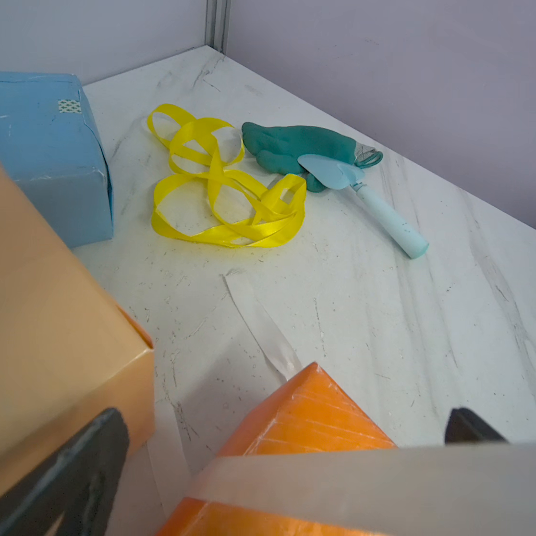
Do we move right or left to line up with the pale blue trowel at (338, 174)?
right
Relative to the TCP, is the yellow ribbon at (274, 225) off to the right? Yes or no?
no
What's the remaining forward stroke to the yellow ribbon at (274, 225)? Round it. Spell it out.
twenty-four centimetres
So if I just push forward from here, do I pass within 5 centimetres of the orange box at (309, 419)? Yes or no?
no
